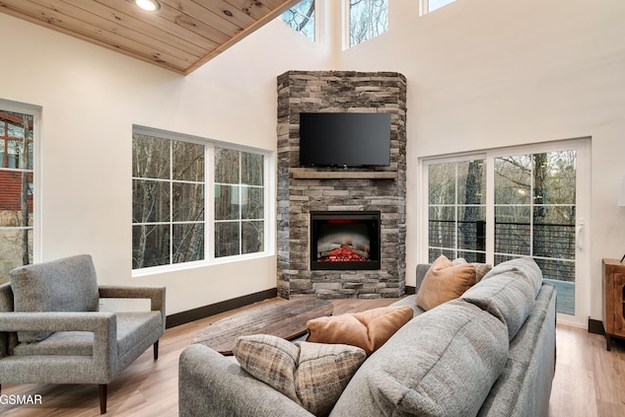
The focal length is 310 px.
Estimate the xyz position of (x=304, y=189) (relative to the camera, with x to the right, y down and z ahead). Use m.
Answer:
(-0.11, -0.24, 4.04)

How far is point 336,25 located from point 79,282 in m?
4.92

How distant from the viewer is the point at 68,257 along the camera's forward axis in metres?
2.22

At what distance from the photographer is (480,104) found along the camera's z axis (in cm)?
365

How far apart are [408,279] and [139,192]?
3.44m

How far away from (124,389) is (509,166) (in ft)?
13.7

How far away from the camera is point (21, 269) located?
1.85 metres

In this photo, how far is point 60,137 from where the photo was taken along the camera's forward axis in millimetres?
2471

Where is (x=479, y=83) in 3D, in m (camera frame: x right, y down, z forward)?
(1.99, -1.49, 3.67)

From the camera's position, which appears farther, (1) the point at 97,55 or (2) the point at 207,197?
(2) the point at 207,197

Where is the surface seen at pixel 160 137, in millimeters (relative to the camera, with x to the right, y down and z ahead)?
(-1576, -734, 3200)

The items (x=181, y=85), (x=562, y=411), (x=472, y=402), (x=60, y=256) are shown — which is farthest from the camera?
(x=181, y=85)

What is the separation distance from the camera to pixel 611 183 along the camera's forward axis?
2.87m

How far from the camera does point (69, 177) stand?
8.26 feet

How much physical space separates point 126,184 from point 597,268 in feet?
14.8

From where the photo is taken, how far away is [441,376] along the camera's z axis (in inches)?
27.7

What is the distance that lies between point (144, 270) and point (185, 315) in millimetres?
630

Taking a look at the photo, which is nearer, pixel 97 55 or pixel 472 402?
pixel 472 402

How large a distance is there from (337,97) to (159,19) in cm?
232

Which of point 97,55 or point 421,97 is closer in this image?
point 97,55

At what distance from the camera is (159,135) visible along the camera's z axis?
3.18 metres

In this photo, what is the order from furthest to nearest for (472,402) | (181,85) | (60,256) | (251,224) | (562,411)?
(251,224) > (181,85) > (60,256) > (562,411) > (472,402)

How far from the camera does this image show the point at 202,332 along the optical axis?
1968 mm
